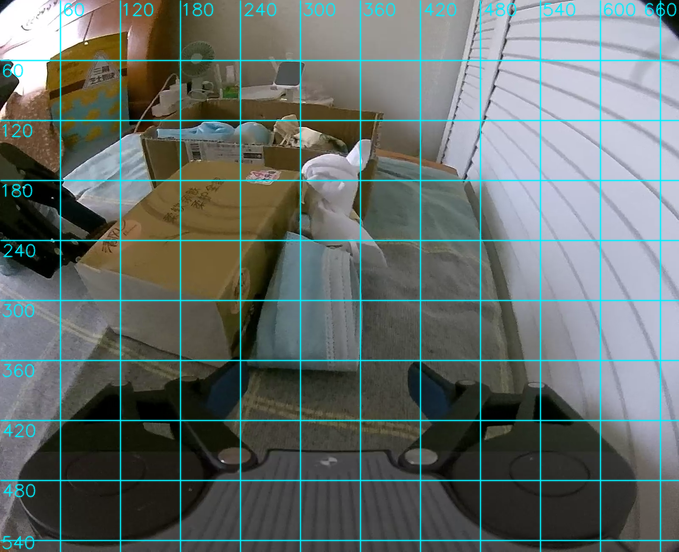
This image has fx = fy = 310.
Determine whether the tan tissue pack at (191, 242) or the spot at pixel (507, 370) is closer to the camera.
the tan tissue pack at (191, 242)
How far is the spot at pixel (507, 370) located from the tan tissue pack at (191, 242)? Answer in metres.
0.204m
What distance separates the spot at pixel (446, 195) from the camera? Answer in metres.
0.334m
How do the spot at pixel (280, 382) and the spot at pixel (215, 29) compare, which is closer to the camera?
the spot at pixel (280, 382)
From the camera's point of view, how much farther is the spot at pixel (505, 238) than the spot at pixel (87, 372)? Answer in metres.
0.122m
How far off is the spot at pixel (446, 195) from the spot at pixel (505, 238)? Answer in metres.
0.095m
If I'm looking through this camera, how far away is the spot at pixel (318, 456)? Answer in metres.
0.056m
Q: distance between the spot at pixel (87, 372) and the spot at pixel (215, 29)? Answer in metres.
1.043m
